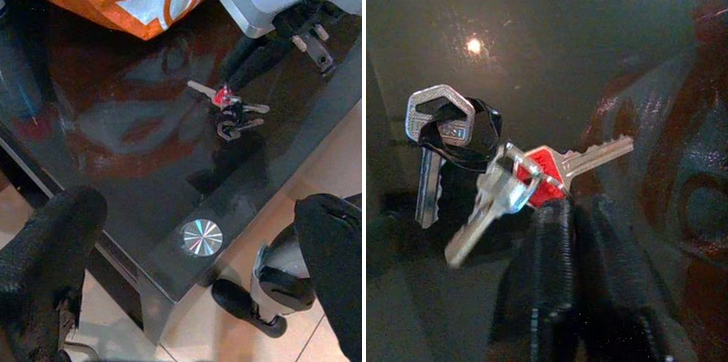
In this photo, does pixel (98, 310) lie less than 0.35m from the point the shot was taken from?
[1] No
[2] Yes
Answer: 1
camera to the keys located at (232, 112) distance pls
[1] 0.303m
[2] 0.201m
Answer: 1
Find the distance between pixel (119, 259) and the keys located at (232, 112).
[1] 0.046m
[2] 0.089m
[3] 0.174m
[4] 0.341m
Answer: 3
